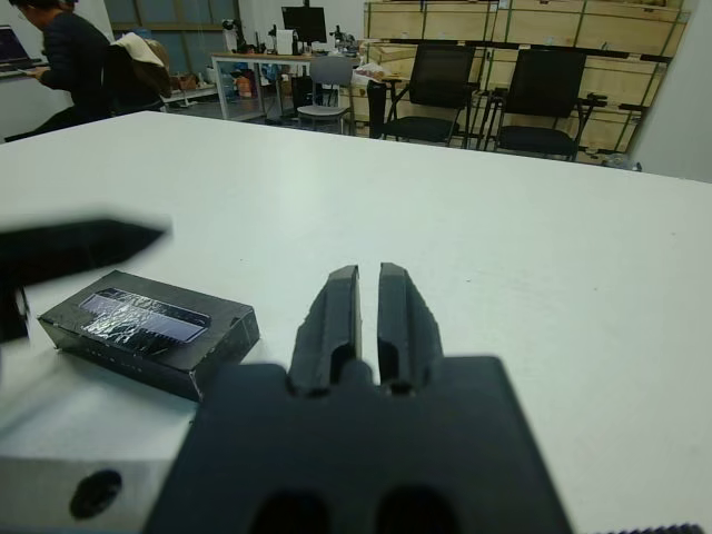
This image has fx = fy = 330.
the spot at pixel (x=393, y=79) distance from lens (inches):
116
measured depth of the spot at pixel (x=666, y=403) (inches):
7
the spot at pixel (x=576, y=101) depth estimate (inches):
98
viewer distance to the spot at pixel (x=587, y=417) (inches):
7
